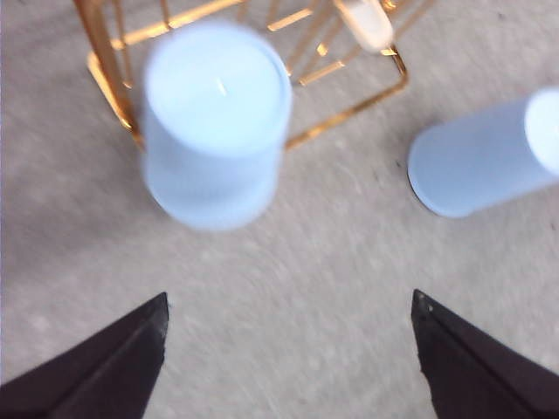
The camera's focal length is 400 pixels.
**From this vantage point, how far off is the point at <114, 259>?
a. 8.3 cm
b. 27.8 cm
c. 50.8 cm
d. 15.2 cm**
b

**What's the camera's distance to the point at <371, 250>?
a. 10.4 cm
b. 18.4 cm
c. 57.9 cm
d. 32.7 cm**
d

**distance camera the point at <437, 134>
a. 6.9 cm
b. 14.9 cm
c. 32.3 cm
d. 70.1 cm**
c

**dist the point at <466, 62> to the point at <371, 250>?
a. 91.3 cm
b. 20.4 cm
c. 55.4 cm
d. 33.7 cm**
b

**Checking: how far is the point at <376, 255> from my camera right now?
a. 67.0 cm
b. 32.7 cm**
b

